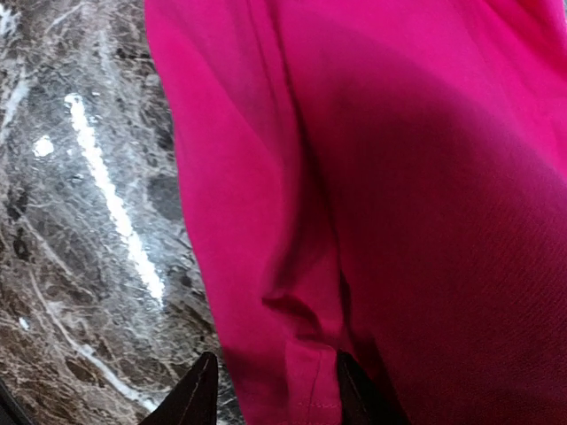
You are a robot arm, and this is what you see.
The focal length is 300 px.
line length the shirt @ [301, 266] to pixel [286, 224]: 0.6 in
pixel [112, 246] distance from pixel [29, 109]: 2.5 in
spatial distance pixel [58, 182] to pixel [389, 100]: 4.5 in
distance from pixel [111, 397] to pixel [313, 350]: 3.5 in
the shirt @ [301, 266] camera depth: 3.8 in
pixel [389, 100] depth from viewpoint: 3.2 in
